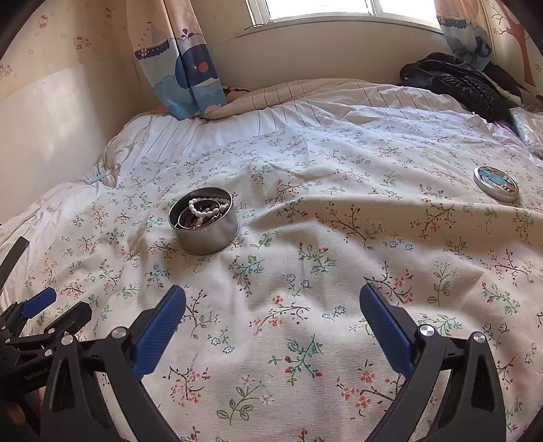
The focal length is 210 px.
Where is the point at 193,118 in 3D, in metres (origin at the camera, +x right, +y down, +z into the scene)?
(-0.363, -0.483, 0.876)

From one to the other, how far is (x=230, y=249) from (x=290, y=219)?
8.9 centimetres

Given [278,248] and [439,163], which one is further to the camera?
[439,163]

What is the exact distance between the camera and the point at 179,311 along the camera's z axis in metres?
0.100

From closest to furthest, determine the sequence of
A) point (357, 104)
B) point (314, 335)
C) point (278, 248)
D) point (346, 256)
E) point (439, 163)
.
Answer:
point (314, 335), point (346, 256), point (278, 248), point (439, 163), point (357, 104)

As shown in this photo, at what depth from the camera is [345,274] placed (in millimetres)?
199

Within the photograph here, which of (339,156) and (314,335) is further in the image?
(339,156)

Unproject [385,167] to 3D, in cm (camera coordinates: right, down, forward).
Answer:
(18.0, -8.6, 29.8)

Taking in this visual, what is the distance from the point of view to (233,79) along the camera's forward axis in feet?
3.100

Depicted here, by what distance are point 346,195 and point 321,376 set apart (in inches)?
8.04

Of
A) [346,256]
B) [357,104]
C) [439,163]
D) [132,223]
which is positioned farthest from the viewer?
[357,104]

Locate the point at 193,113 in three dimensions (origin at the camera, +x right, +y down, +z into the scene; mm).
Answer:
(-369, -515, 883)

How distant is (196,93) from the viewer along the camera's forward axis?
2.742 ft

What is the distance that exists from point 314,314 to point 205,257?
0.561ft

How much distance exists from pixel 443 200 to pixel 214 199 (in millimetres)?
322

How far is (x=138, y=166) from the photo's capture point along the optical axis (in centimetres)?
61.5

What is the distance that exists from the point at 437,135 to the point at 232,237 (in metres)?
0.515

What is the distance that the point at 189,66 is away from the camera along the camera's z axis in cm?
75.9

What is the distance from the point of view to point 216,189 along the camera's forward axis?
1.077 ft

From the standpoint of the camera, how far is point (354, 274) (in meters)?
0.196

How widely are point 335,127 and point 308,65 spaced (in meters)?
0.627

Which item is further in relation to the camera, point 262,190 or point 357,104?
point 357,104

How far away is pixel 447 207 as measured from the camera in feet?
0.599
